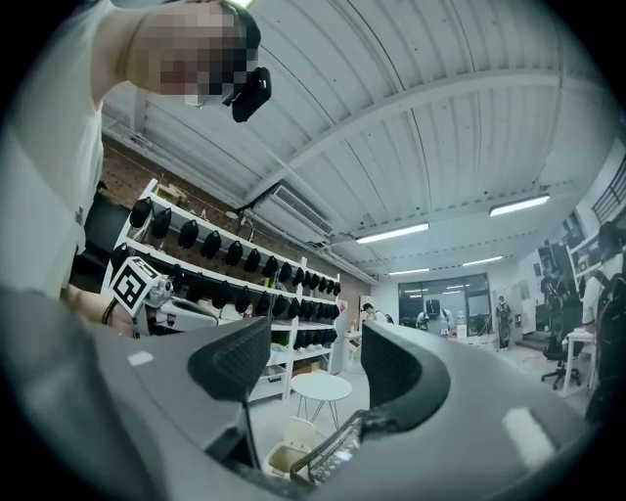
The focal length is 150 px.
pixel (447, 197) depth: 5.5 ft
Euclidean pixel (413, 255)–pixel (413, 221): 6.2 ft
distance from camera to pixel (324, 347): 7.4 ft
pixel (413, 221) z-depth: 7.3 ft
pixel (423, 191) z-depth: 5.7 ft
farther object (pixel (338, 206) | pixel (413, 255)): pixel (413, 255)
